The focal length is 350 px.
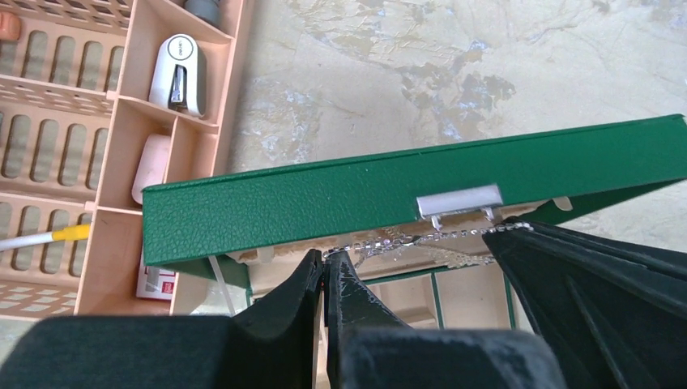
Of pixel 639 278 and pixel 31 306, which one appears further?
pixel 31 306

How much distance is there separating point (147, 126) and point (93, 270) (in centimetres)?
12.1

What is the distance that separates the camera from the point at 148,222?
11.9 cm

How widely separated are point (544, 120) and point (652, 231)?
7.01 inches

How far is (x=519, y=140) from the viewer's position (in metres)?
0.141

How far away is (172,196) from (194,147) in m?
0.214

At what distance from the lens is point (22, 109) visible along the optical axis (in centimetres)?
31.5

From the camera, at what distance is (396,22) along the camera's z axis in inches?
14.37

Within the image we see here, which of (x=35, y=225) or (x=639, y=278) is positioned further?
(x=35, y=225)

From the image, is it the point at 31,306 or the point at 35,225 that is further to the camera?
the point at 35,225

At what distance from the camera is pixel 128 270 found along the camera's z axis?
0.298m

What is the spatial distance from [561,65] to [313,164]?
0.383 meters

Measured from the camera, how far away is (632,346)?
0.363 ft

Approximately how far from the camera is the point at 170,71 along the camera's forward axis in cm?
28.5

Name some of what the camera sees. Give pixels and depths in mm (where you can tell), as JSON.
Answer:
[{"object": "silver chain", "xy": [422, 238]}, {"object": "green lid", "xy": [364, 190], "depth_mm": 129}]

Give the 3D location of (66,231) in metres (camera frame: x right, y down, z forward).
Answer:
(-0.248, 0.029, 0.303)

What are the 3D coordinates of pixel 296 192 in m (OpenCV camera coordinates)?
(-0.019, -0.002, 0.127)

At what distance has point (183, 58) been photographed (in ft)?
0.936
